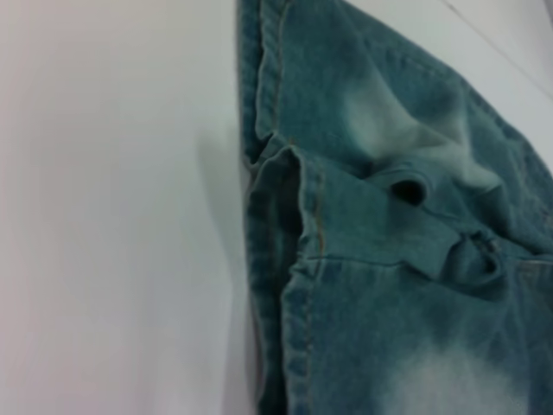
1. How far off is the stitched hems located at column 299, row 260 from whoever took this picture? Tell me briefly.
The stitched hems located at column 299, row 260 is at a depth of 23.8 centimeters.
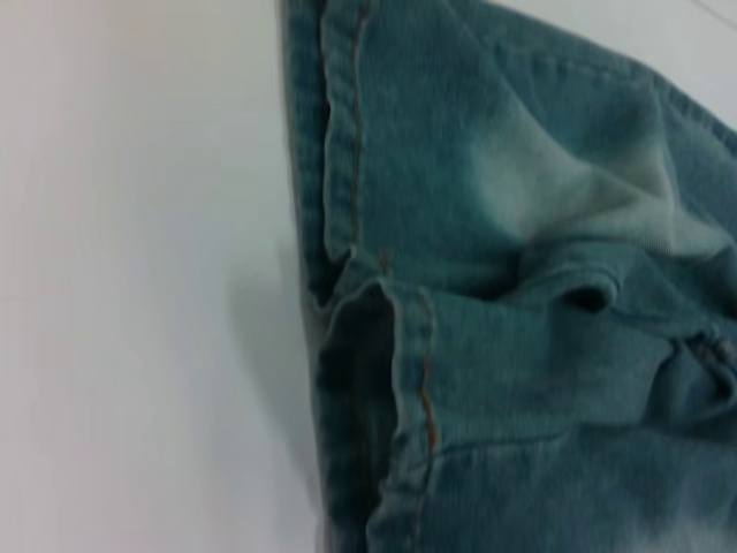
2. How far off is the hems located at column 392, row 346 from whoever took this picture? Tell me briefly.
The hems located at column 392, row 346 is at a depth of 21.3 centimeters.
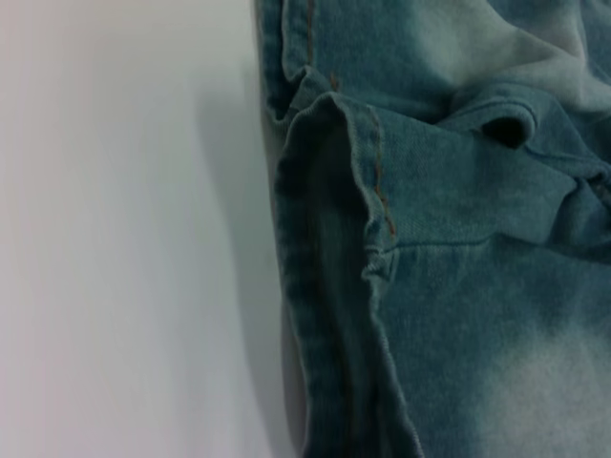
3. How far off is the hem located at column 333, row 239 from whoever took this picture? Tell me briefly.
The hem located at column 333, row 239 is at a depth of 20.6 centimeters.
